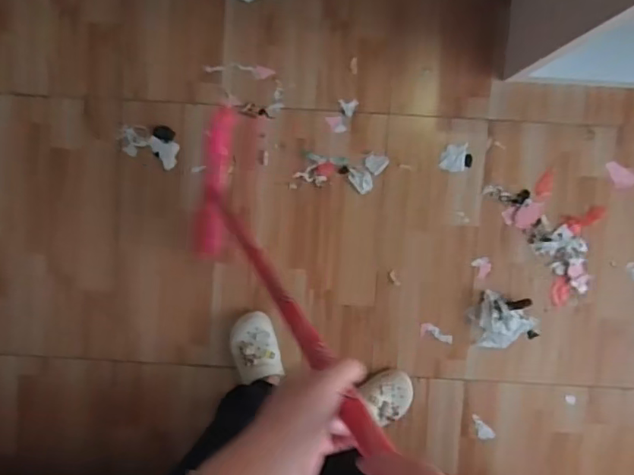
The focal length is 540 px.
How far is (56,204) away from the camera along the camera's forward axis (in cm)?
116.9

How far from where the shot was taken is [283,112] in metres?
1.197

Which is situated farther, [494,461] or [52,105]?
[494,461]

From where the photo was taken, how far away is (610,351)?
129.8 centimetres

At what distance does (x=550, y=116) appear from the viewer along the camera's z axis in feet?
4.231

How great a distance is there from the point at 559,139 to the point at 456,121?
23.1cm

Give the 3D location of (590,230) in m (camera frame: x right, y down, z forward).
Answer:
(0.626, -0.014, 1.302)

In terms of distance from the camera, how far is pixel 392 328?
123.6cm

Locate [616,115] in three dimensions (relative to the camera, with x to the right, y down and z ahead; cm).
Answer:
(66.4, -27.0, 127.9)

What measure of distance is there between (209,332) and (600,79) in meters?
1.024

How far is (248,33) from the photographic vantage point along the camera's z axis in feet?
3.887

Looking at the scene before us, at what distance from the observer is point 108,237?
46.82 inches

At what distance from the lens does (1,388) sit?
115.0 centimetres

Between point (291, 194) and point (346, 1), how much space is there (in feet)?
1.415

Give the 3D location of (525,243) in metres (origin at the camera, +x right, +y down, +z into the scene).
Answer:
(0.465, 0.017, 1.259)

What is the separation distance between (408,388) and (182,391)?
1.684 ft

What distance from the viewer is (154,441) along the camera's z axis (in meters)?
1.198

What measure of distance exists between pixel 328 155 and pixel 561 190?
526 millimetres

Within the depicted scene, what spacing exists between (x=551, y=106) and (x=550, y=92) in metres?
0.033
